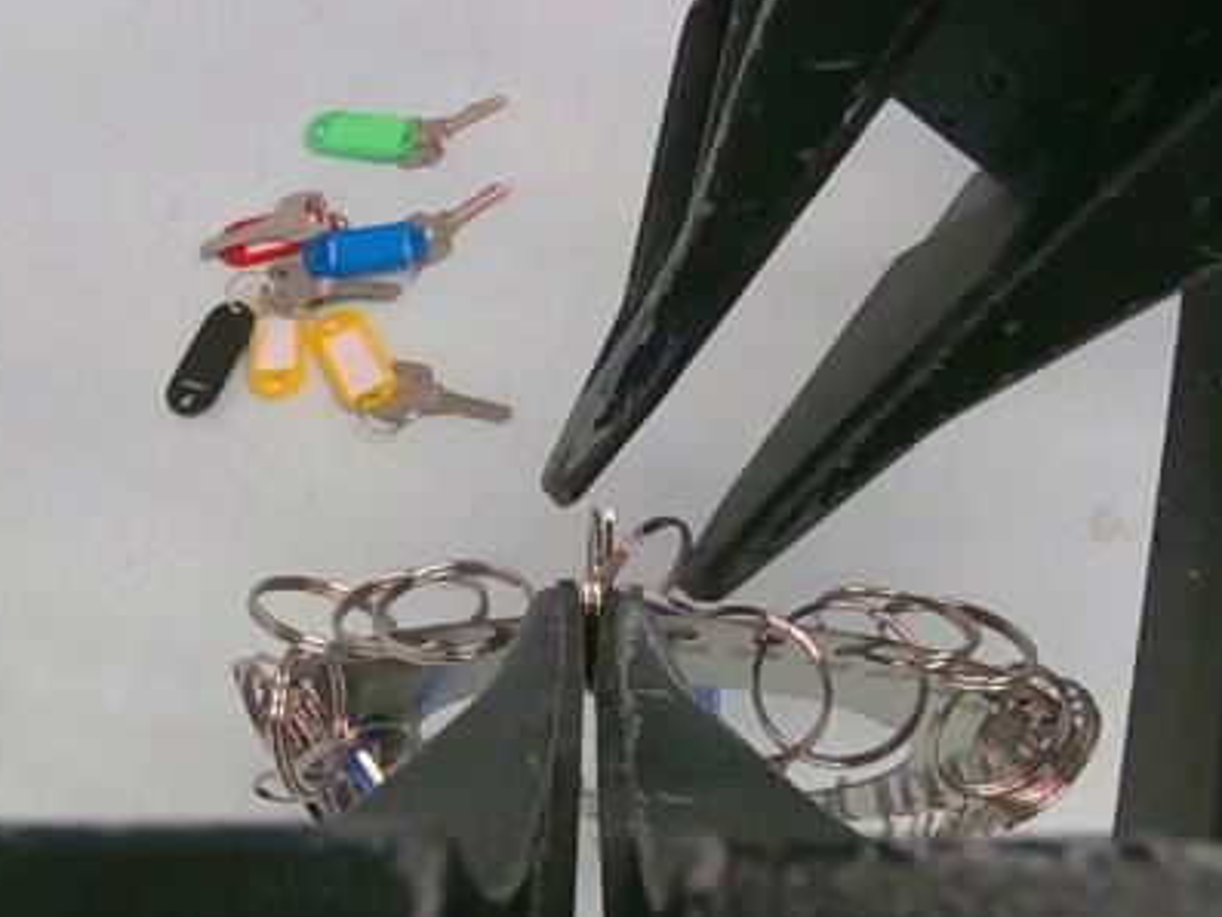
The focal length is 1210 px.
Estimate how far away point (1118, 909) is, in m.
0.034
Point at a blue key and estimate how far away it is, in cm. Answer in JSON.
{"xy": [398, 244], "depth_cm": 46.3}
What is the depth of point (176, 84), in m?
0.522
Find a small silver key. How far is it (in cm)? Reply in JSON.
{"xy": [420, 398], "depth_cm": 43.9}
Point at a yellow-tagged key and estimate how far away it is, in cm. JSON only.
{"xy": [352, 358], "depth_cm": 44.7}
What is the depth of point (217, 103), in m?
0.516
